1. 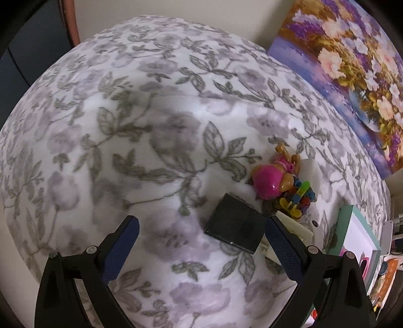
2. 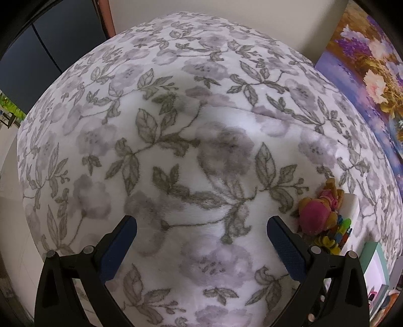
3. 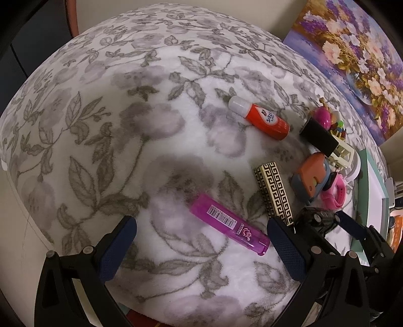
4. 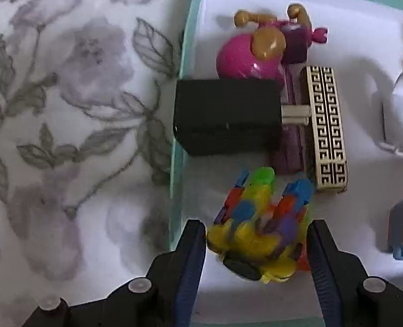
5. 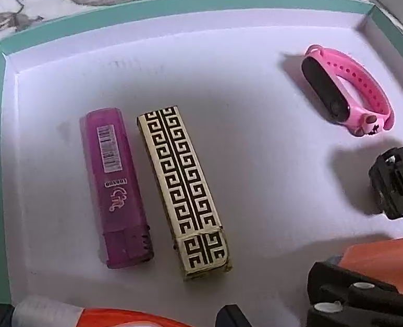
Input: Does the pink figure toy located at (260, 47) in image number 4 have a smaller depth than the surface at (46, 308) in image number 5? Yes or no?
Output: No.
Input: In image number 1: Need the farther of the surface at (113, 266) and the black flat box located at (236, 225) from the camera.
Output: The black flat box located at (236, 225).
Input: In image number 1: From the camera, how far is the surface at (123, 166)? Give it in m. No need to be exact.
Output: 0.16 metres.
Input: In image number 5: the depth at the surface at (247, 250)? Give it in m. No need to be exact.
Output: 0.14 metres.
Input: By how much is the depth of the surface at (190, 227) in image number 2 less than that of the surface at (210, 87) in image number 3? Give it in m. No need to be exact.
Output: 0.03 metres.
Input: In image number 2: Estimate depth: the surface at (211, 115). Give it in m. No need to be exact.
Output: 0.17 metres.
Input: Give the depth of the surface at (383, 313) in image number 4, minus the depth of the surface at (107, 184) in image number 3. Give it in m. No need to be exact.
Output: -0.06 metres.
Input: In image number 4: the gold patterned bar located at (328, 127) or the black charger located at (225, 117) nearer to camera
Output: The black charger.
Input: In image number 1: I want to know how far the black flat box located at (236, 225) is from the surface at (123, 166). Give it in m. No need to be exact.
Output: 0.13 metres.
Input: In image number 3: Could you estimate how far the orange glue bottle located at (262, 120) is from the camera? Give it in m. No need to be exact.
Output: 0.15 metres.
